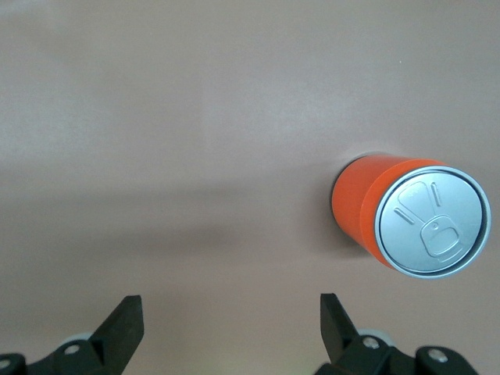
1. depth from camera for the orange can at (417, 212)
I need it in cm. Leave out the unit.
43.6
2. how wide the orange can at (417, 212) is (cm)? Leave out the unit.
16.9
